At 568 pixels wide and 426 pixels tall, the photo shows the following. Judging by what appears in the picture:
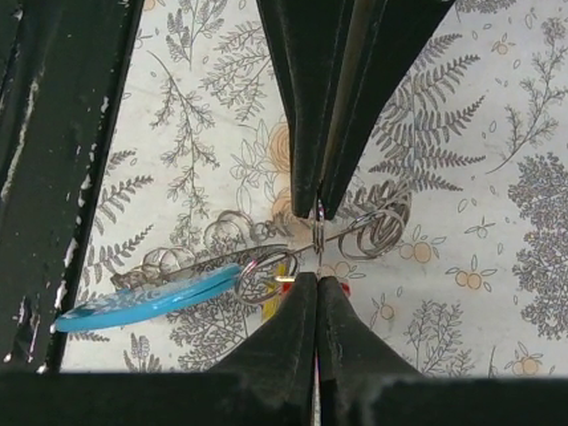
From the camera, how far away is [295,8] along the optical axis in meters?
0.110

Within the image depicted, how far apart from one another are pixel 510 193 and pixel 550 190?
2.8 cm

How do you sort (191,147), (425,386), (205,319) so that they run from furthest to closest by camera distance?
1. (191,147)
2. (205,319)
3. (425,386)

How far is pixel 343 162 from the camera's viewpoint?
14.1cm

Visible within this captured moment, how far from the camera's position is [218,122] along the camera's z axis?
1.063 feet

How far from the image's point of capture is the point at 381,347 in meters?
0.092

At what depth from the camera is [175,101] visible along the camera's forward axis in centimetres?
32.6

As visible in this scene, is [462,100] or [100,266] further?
[462,100]

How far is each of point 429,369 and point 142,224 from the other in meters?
0.187

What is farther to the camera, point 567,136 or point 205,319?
point 567,136

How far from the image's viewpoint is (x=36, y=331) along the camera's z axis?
0.290 metres

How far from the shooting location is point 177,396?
0.111ft

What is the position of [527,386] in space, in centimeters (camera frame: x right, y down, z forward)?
(1.6, 1.1, 3.3)

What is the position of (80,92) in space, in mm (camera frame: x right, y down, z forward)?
(-122, -73, 323)

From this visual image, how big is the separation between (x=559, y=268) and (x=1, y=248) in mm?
331

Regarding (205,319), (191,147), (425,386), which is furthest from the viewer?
(191,147)

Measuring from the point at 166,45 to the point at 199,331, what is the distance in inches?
7.01

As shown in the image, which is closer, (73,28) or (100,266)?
(100,266)

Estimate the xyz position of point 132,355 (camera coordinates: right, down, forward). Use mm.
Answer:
(-83, 78, 290)

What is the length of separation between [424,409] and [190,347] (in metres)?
0.275

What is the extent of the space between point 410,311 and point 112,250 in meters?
0.177

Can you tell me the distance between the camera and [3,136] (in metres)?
0.314

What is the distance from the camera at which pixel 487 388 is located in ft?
0.107
